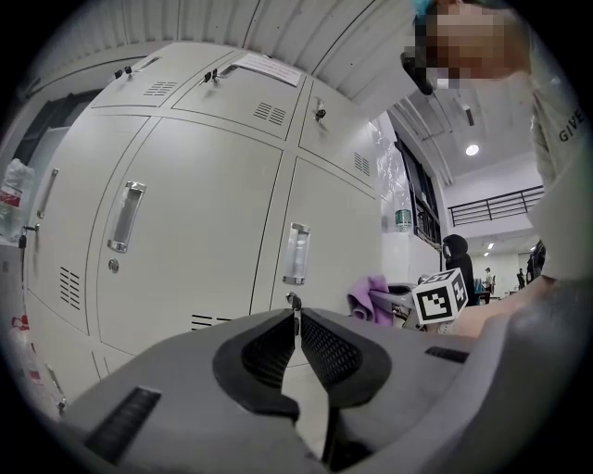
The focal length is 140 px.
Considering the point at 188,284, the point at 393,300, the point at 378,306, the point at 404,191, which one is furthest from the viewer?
the point at 404,191

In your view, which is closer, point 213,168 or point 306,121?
point 213,168

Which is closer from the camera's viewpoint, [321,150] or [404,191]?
[321,150]

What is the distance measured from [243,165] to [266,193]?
2.59 inches

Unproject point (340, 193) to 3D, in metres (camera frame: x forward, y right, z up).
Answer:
(0.316, 0.103, 0.105)

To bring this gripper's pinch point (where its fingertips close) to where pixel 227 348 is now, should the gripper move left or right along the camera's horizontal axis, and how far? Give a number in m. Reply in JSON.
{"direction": "left", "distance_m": 0.040}

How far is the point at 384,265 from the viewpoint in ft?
1.256

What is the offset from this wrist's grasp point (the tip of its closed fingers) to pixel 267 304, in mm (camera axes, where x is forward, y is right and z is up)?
(102, -56, -55)

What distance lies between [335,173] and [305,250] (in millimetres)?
208

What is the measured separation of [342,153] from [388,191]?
0.358m

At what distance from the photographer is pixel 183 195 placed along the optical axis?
17.4 centimetres

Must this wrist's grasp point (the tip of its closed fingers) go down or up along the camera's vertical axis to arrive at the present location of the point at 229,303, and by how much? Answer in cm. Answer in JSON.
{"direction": "down", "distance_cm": 4.6}

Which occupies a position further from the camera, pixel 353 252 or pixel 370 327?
pixel 353 252

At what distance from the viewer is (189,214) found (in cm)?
17.6

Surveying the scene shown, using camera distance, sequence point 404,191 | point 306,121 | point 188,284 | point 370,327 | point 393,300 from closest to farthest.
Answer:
point 370,327, point 188,284, point 393,300, point 306,121, point 404,191

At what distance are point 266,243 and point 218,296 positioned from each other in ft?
0.364

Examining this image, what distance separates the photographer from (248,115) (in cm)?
23.7

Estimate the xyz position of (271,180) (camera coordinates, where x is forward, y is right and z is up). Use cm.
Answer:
(24.2, -4.6, 10.3)

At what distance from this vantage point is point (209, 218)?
0.190 meters

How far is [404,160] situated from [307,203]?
3666 mm

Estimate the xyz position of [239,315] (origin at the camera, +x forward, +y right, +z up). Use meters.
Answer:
(0.190, -0.088, -0.120)

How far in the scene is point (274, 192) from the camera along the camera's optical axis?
0.793ft

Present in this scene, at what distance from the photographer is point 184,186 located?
17.6 centimetres

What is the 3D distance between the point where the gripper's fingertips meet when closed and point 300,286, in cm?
13.6

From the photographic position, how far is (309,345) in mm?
92

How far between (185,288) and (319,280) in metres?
0.224

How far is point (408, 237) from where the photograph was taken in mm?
338
